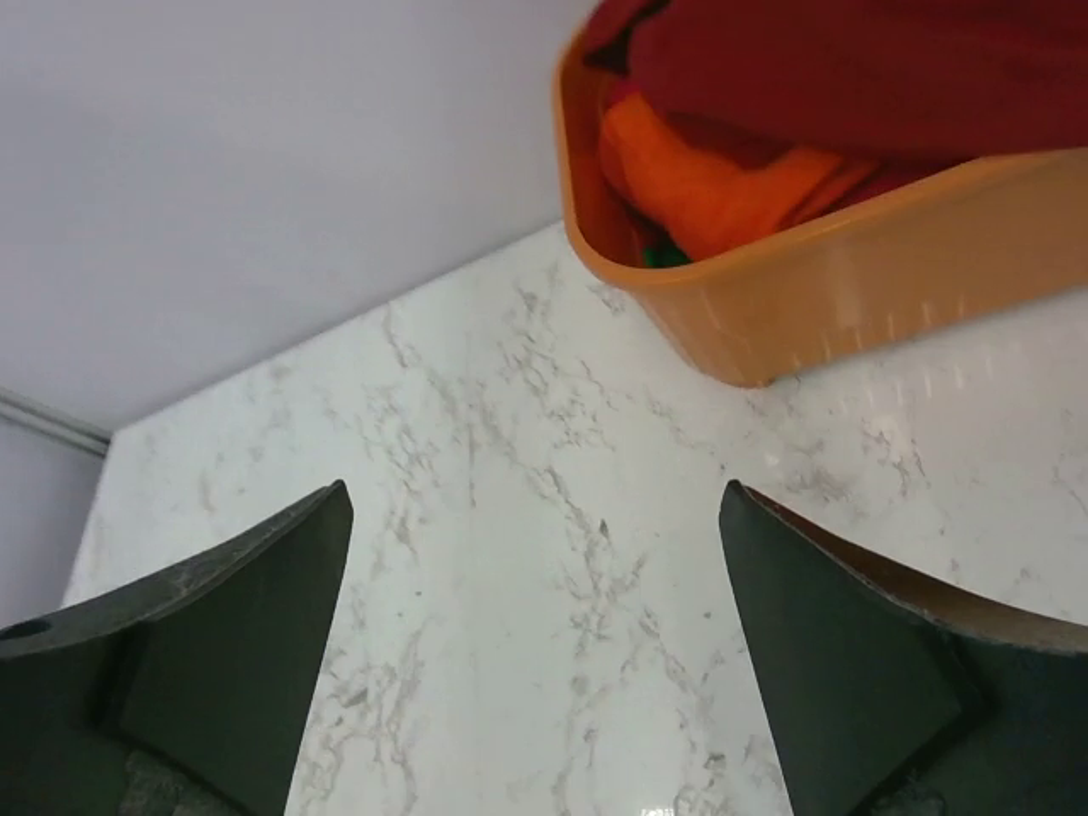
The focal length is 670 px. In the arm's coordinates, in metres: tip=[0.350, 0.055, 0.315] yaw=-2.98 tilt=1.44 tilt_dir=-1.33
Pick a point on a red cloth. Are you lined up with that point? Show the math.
Red cloth: pixel (930, 80)
Going straight down, the gripper lands at: (798, 692)
Error right in the picture ≈ 0.138 m
Error up in the picture ≈ 0.221 m
Picture right, in the arm's axes = (cos(yaw), sin(yaw)) = (cos(-2.98), sin(-2.98)) = (-0.987, -0.161)
Picture up, in the arm's axes = (-sin(yaw), cos(yaw)) = (0.161, -0.987)
Move = error right * picture right + error up * picture up = 0.138 * (-0.987, -0.161) + 0.221 * (0.161, -0.987) = (-0.101, -0.240) m
Target = tip + move = (0.350, 0.055) + (-0.101, -0.240) = (0.249, -0.185) m
Length of the move = sqrt((-0.101)^2 + (-0.240)^2) = 0.260 m
Lined up (within 0.02 m)? 0.260 >= 0.02, so no
